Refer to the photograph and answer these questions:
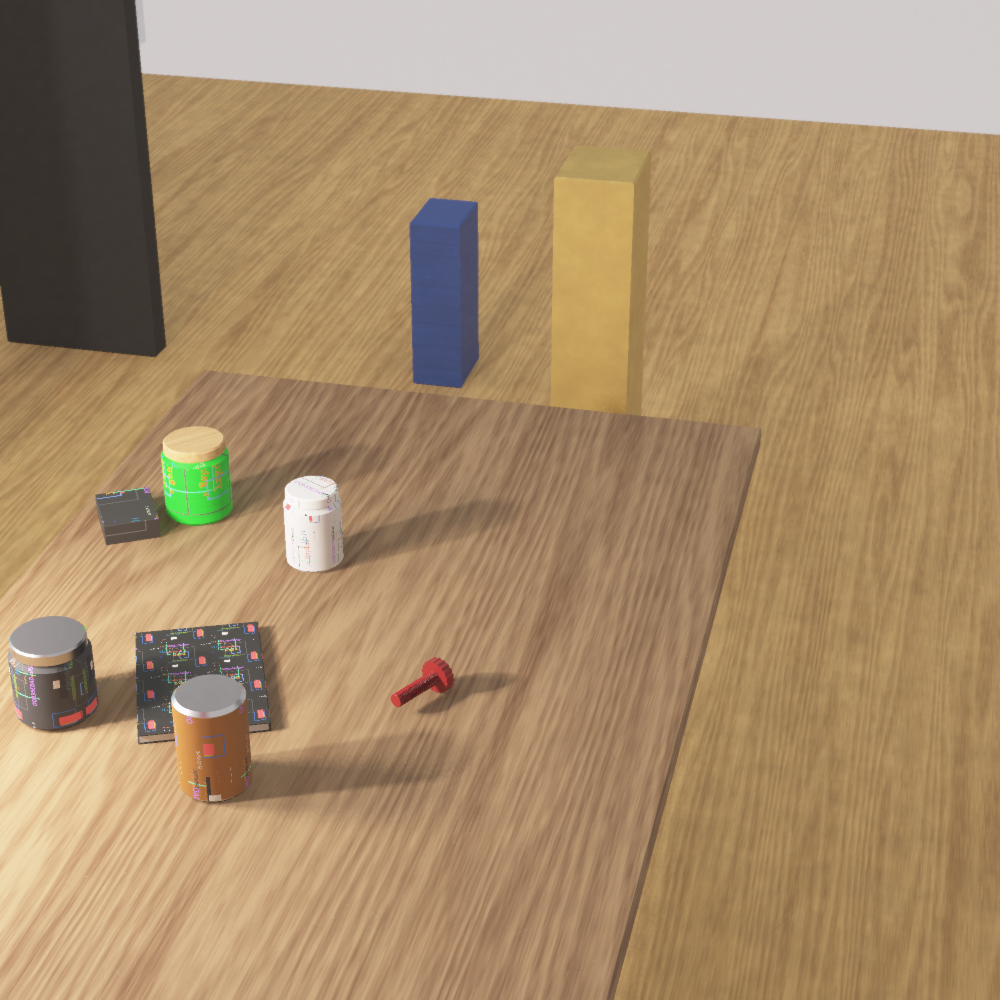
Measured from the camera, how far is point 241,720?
1.902 metres

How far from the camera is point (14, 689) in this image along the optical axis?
2027mm

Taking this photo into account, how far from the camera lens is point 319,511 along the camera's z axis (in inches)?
89.86

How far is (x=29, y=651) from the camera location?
1997mm

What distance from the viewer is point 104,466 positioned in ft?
13.715

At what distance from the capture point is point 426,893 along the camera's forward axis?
5.931ft

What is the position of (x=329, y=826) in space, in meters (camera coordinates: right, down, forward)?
(-0.168, 0.322, 1.896)

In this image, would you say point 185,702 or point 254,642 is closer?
point 185,702

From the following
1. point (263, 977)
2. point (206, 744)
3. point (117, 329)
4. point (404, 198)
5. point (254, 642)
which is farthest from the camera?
point (404, 198)

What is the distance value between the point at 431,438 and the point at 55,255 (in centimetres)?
225.4

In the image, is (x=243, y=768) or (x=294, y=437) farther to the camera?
(x=294, y=437)

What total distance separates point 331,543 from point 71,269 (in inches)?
99.57

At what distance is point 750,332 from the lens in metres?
4.821

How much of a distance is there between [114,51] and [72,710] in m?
2.642

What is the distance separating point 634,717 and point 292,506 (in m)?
0.507

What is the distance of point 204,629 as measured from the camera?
219.2 cm

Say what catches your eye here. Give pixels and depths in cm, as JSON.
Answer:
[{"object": "jar", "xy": [313, 524], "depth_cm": 228.5}, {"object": "book", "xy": [191, 659], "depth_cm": 213.8}]

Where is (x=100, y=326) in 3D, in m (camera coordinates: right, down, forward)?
(-0.973, -0.423, 4.676)
